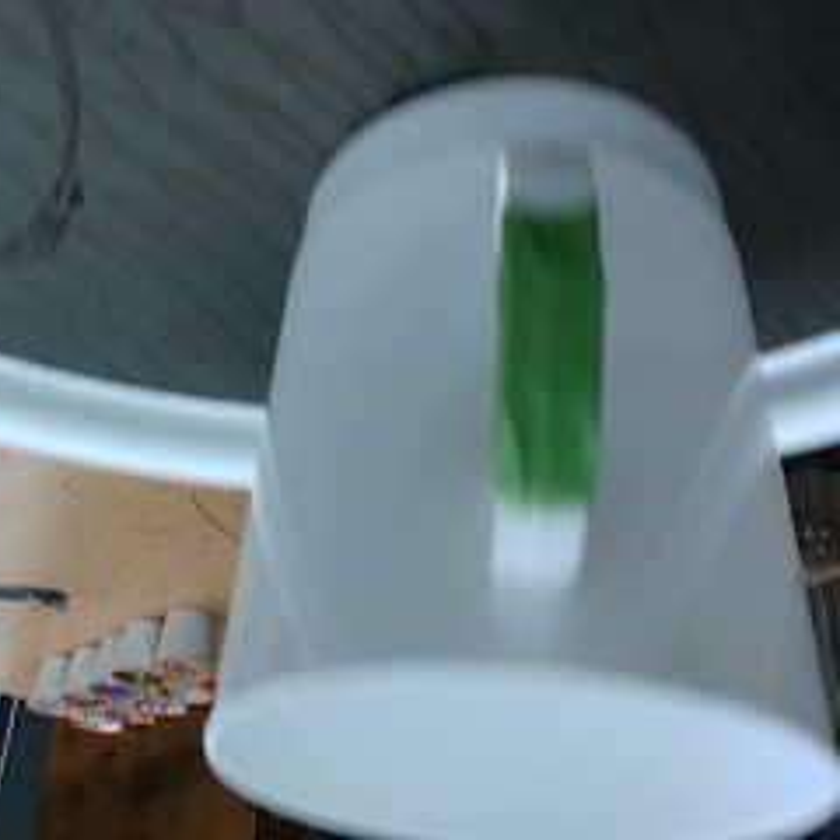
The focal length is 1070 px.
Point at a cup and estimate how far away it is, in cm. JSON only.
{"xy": [526, 456], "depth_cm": 8.6}
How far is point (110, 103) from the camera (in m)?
0.155
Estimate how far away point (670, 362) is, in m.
0.121
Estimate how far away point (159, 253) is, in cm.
18.1
